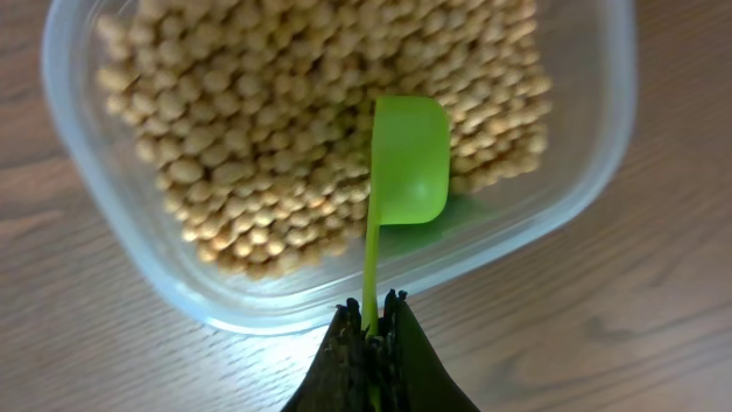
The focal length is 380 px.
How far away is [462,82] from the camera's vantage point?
0.441 feet

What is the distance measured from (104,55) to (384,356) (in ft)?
0.320

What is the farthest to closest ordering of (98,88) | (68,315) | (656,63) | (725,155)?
(725,155)
(656,63)
(68,315)
(98,88)

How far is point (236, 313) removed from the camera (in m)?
0.114

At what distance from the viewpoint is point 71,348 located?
17.8 centimetres

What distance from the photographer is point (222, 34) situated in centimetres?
10.3

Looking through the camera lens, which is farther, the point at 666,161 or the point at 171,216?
the point at 666,161

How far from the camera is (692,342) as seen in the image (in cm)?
27.4

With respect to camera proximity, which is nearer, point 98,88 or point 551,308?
point 98,88

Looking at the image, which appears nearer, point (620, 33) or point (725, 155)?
point (620, 33)

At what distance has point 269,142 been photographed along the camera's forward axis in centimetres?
11.9

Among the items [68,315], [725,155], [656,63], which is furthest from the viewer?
[725,155]

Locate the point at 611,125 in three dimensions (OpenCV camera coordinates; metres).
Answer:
(0.080, -0.026, 0.122)

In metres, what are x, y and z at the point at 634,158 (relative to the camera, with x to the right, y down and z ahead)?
(0.155, -0.028, 0.217)

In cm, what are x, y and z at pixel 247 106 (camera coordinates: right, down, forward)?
(-3.5, -3.0, 11.2)

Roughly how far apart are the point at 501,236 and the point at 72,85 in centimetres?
12.8

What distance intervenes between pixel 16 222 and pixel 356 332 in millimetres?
165

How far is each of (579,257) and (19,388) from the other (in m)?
0.303

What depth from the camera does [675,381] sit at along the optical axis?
28.2cm

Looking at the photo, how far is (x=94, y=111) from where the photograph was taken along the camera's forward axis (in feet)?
0.306

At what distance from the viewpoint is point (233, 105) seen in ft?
0.360

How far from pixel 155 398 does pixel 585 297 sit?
25.6cm

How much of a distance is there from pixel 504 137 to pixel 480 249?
47mm
